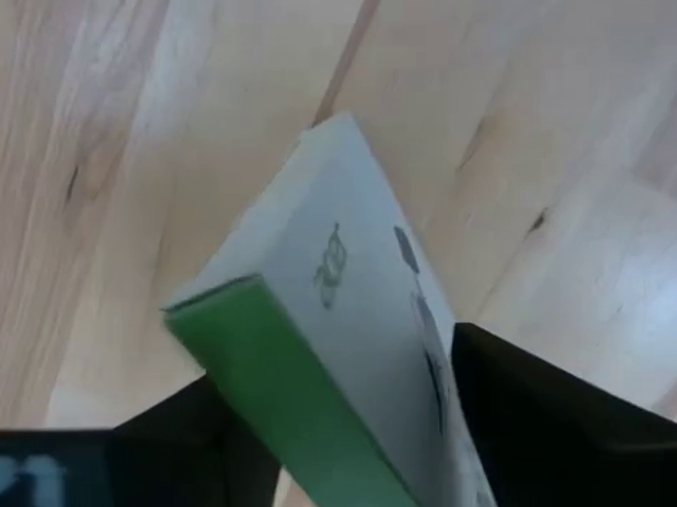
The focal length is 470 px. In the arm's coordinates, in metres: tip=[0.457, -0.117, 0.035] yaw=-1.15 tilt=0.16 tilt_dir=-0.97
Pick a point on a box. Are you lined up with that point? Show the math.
Box: at (330, 408)
Spot straight below the gripper: (379, 344)
Error right in the picture: about -0.017 m
Error up in the picture: about 0.015 m, after correcting for the viewing angle (in raw pixels, the point is below the landing spot)
Picture right, in the arm's axes = (cos(yaw), sin(yaw)) = (cos(-1.15), sin(-1.15)) = (0.408, -0.913)
Picture up, in the arm's axes = (-sin(yaw), cos(yaw)) = (0.913, 0.408)
Move = error right * picture right + error up * picture up = -0.017 * (0.408, -0.913) + 0.015 * (0.913, 0.408) = (0.007, 0.022) m
New position = tip + move = (0.457, -0.117) + (0.007, 0.022) = (0.464, -0.095) m
Distance to move = sqrt(0.007^2 + 0.022^2) = 0.023 m
Lined up (within 0.02 m)? 0.023 >= 0.02, so no
